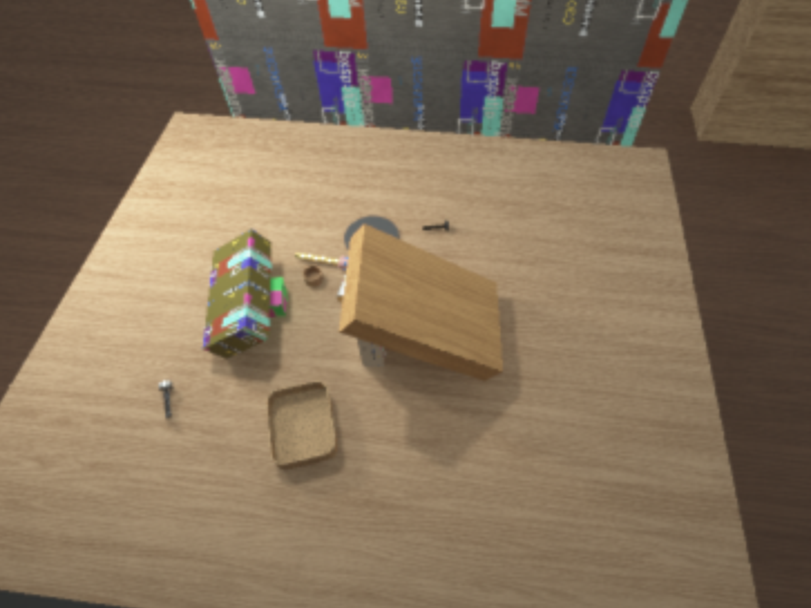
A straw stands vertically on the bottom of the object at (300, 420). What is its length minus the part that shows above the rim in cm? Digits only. 2
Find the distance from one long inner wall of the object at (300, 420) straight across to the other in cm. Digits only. 8
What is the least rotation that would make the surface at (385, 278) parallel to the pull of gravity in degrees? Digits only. 55
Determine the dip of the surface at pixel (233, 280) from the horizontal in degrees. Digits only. 31
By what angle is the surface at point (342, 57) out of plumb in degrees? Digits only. 0
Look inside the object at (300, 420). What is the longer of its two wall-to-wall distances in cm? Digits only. 10
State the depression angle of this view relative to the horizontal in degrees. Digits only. 57
